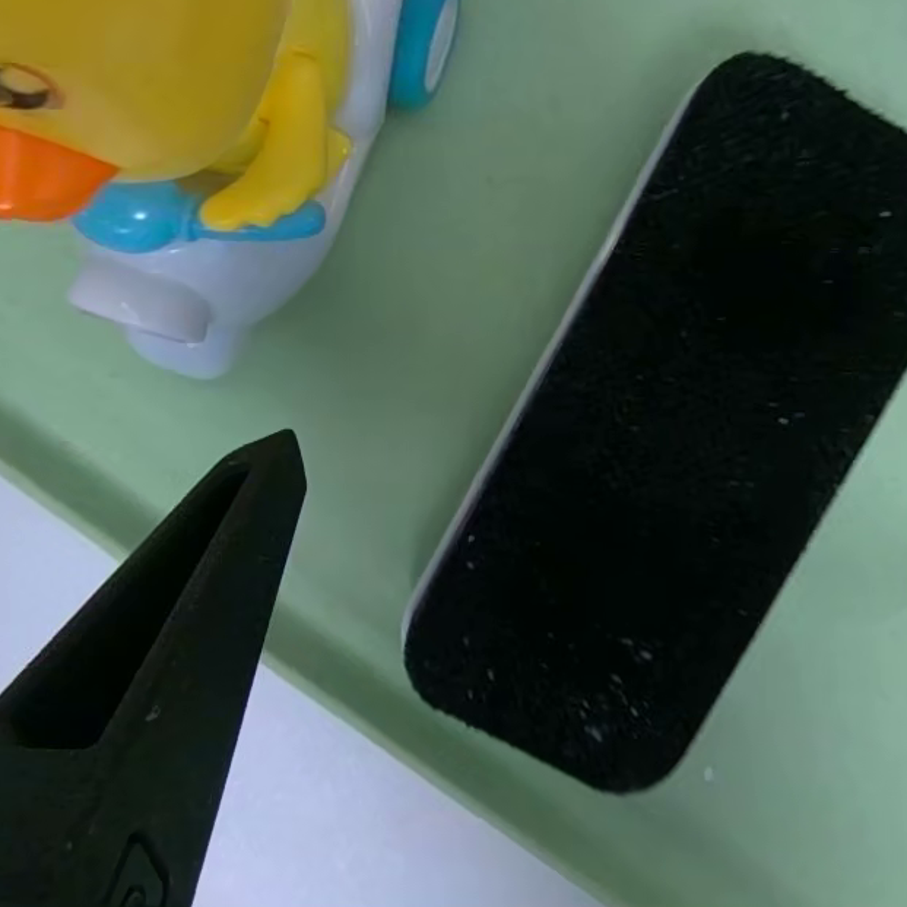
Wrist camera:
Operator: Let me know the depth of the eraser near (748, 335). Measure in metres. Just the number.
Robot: 0.157
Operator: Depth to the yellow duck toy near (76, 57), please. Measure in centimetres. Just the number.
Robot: 8.3
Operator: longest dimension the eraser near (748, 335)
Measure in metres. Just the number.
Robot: 0.121
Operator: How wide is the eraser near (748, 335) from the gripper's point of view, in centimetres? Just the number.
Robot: 5.4
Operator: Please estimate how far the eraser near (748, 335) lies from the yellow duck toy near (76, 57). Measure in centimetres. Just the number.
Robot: 10.4
